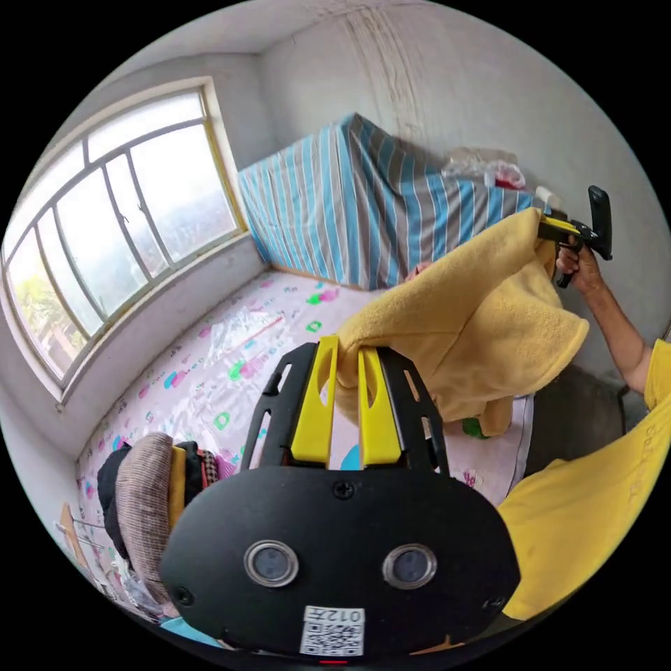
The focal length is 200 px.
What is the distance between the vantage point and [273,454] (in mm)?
60

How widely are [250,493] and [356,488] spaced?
31 mm

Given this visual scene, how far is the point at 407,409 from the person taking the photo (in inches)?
3.01

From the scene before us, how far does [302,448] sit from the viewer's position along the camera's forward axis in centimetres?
6.3

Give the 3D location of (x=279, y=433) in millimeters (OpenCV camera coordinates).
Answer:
(-22, 35, 67)

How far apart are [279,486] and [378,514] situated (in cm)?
2.9

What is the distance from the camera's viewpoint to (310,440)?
6.6cm

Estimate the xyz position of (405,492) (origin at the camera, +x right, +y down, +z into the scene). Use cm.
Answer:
(1.9, 4.4, 4.5)

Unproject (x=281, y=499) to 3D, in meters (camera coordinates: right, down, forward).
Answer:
(-0.016, 0.044, 0.043)

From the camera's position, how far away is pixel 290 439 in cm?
6.5

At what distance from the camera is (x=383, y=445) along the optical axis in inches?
2.55

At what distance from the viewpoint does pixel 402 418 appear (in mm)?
73

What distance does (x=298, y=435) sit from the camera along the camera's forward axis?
6.8 centimetres

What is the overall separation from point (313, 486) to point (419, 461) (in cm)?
3.8

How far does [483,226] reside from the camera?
575mm
